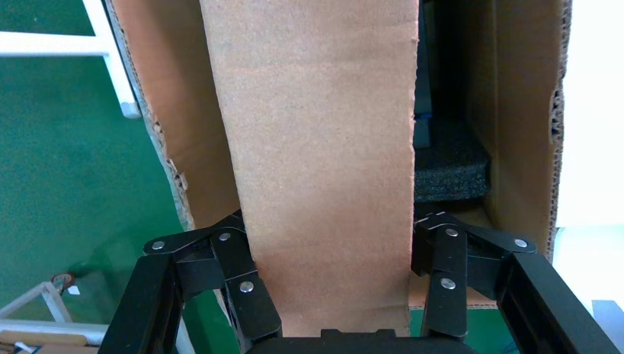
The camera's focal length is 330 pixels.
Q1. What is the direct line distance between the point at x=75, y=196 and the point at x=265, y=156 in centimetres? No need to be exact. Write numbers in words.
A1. one hundred seventy-five centimetres

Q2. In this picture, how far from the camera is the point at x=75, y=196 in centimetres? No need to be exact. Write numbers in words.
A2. one hundred forty-nine centimetres

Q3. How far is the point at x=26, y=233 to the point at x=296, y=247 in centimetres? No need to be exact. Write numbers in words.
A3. two hundred ten centimetres

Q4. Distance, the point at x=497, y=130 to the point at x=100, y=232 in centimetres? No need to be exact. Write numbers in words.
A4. one hundred seventy-five centimetres

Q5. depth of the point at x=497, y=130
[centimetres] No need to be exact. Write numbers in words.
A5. thirty-four centimetres

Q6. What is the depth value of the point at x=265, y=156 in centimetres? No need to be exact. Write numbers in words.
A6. ten centimetres

